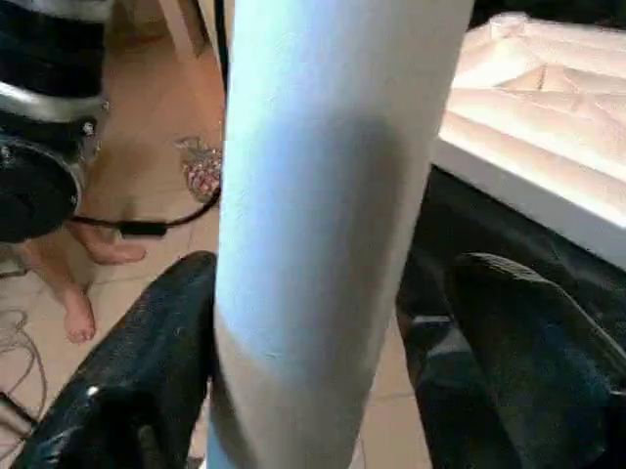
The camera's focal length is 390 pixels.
1. Calculate the distance from point x=247, y=319 to the leg located at x=323, y=195.
a: 44 mm b: 26 mm
b
2. If I'm looking through this camera, how far away is the leg located at x=323, y=195?
a: 86 mm b: 57 mm
b
3. Compared to point x=247, y=319, how much farther from the lens is point x=65, y=208?
a: 343 mm b: 175 mm
b
